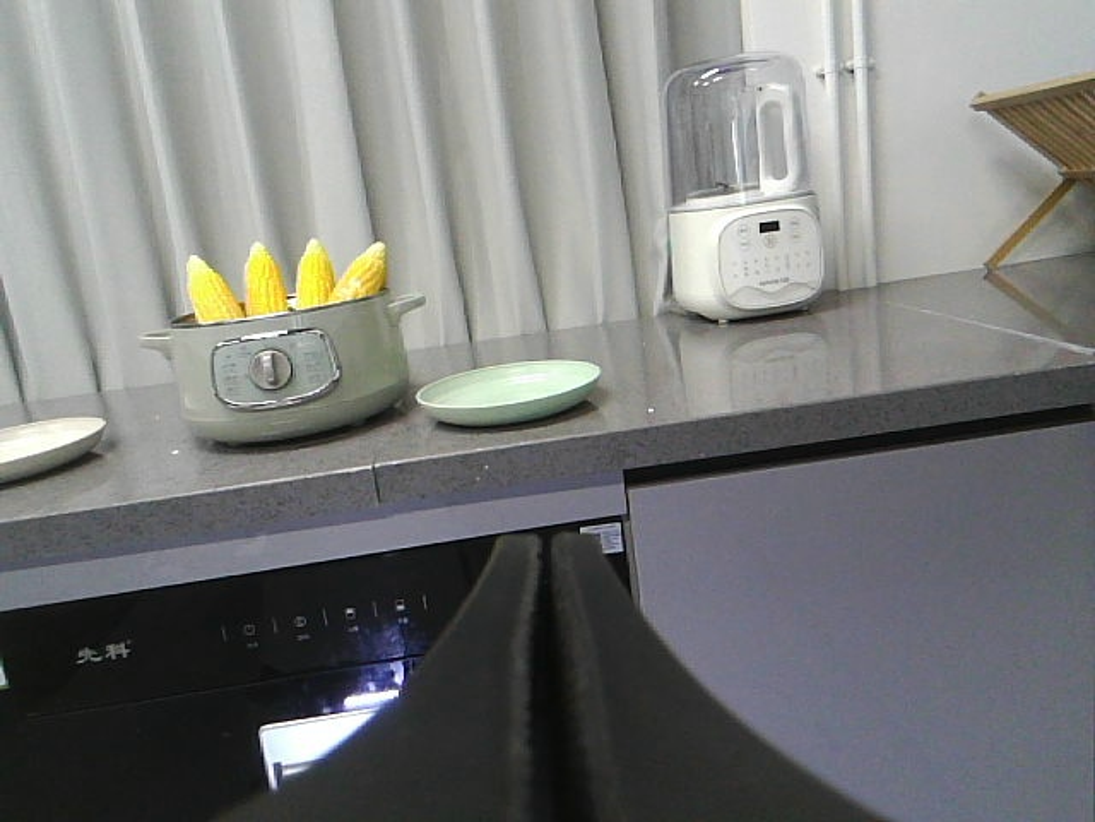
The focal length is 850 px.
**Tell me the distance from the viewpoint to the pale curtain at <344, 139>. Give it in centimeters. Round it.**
about 130 centimeters

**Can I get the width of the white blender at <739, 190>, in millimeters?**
about 199 millimeters

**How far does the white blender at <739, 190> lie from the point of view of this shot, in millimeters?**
about 1205 millimeters

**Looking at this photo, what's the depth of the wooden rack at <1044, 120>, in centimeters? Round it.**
about 122 centimeters

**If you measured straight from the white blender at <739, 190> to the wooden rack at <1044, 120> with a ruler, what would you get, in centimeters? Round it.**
about 45 centimeters

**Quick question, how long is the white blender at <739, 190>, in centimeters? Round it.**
about 36 centimeters

